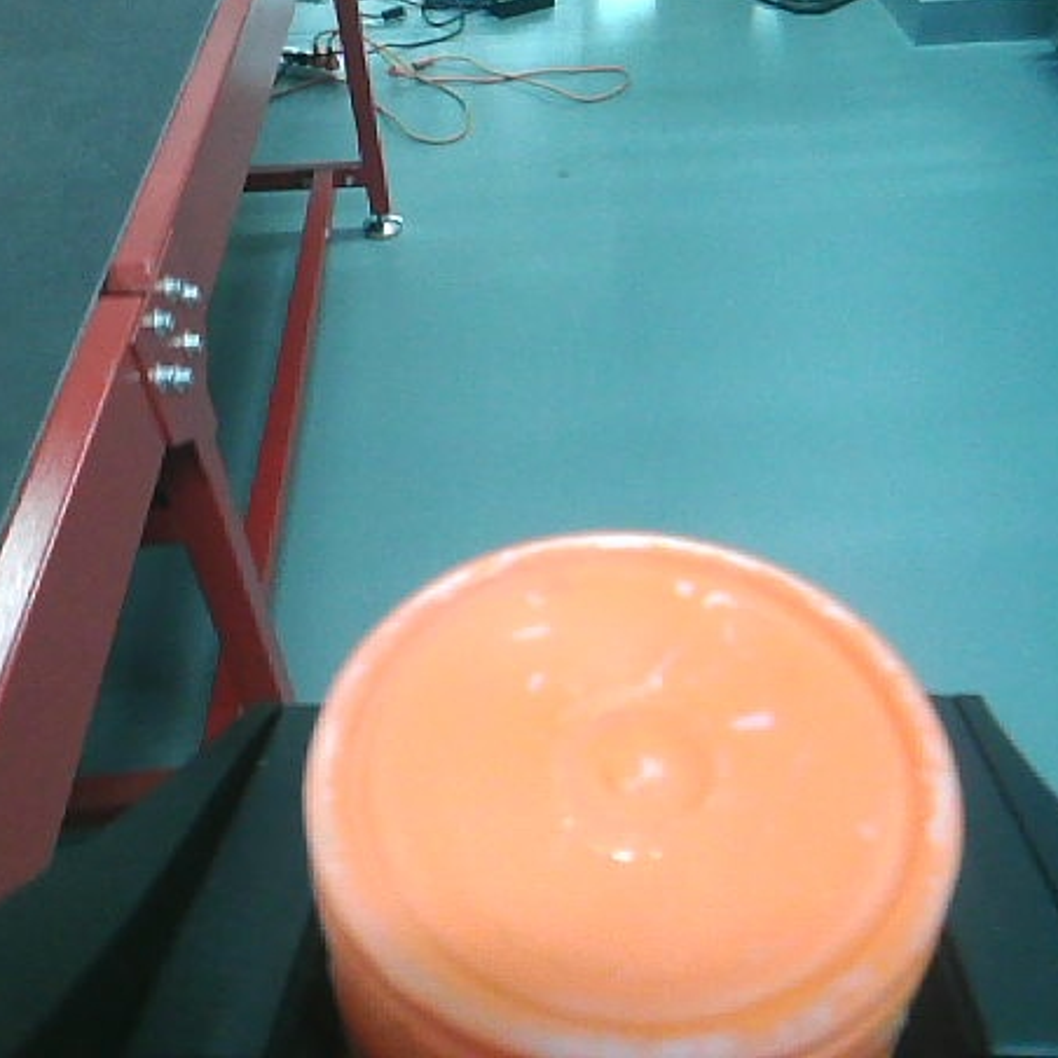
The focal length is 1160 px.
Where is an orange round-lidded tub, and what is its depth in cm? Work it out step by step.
Position in the image: (633, 792)
Edges: (305, 795), (960, 795)
Apparent size = 960 - 305 = 655 px
Actual size ≈ 4.8 cm
Distance = focal length × actual size / apparent size = 1160 × 4.8 / 655 = 8.5 cm
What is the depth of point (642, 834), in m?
0.083
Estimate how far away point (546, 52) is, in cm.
291.5
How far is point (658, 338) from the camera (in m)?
1.985
